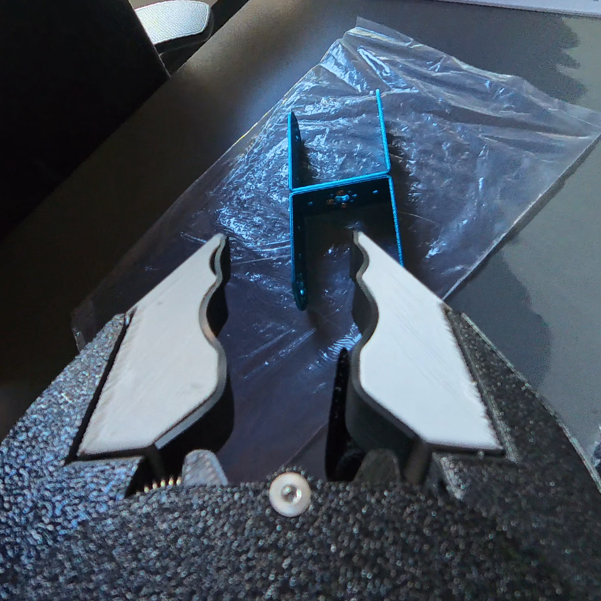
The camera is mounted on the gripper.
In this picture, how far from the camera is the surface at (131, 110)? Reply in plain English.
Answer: The depth is 29.8 centimetres.
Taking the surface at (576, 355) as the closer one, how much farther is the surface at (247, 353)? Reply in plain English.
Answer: The surface at (247, 353) is farther by 4.3 centimetres.
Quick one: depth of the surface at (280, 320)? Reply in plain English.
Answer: Around 20.1 centimetres.
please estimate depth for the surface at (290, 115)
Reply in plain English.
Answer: About 21.0 centimetres from the camera.
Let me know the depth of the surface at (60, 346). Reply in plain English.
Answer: The surface at (60, 346) sits about 24.1 centimetres away.
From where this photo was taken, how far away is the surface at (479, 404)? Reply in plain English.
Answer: That's 7.1 centimetres.
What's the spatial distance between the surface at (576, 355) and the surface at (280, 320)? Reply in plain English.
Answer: It comes to 14.0 centimetres.
